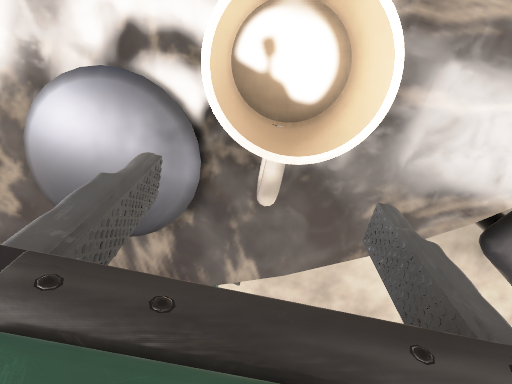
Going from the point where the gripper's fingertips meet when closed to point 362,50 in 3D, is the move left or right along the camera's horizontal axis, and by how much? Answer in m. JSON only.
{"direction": "right", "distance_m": 0.056}

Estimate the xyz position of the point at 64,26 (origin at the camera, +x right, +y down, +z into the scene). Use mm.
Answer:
(-126, -109, 236)

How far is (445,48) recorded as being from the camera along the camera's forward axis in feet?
0.767

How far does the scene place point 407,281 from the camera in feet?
0.454

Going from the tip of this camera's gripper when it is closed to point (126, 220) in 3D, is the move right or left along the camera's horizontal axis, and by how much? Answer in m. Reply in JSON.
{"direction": "left", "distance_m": 0.055}

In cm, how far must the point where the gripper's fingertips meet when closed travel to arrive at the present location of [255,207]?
9.4

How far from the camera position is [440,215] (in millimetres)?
277

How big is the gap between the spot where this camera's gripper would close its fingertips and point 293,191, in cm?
9.1

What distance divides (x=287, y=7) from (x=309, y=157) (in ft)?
0.356

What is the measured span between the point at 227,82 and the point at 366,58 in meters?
0.079

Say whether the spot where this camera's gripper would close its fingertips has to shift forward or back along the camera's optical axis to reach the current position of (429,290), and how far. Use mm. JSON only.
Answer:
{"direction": "back", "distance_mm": 63}

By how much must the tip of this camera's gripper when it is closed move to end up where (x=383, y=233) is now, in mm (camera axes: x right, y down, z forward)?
(54, 15, -18)

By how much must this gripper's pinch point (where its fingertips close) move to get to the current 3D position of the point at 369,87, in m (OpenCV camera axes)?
(0.055, -0.059, 0.004)

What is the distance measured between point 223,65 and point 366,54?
0.080m

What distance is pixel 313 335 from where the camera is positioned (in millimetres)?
68

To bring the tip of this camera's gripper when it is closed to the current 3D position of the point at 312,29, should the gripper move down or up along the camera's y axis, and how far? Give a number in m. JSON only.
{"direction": "up", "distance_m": 0.107}

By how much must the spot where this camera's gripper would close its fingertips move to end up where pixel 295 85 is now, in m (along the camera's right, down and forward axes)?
(0.021, -0.075, 0.054)

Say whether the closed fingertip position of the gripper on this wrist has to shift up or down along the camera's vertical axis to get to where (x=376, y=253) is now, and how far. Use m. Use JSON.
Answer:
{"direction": "down", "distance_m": 0.025}

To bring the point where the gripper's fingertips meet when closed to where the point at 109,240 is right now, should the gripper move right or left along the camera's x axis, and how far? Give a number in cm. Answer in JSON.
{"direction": "left", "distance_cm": 5.6}

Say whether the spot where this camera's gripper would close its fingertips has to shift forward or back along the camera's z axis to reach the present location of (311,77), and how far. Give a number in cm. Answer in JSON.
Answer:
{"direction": "forward", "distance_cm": 5.2}
